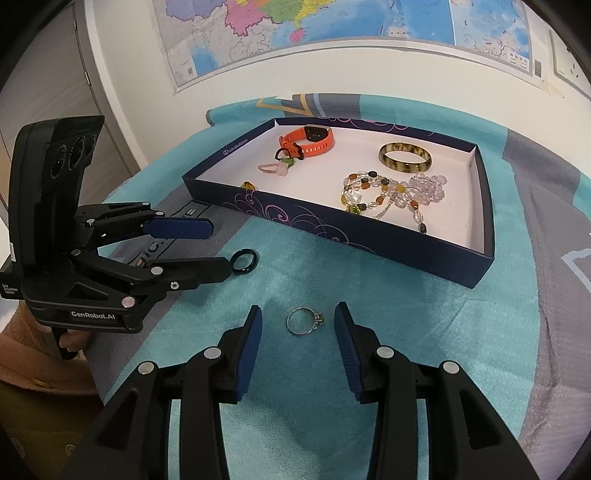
Question: Which is farther away in this picture, the spot at x=310, y=129 or the spot at x=285, y=337?
Answer: the spot at x=310, y=129

Question: Where along the depth axis is the spot at x=378, y=352, counting from the camera?
Answer: 74 millimetres

Question: Pick the nearer of the spot at x=469, y=252 and the spot at x=405, y=224.
Answer: the spot at x=469, y=252

Question: Distance, the spot at x=201, y=125 to the spot at x=310, y=129?
Answer: 542 millimetres

Question: Which one's further back, the spot at x=118, y=222 or the spot at x=201, y=125?
Answer: the spot at x=201, y=125

Question: Give an estimate of the distance between the spot at x=285, y=337 and the spot at x=469, y=252.
Answer: 116 millimetres

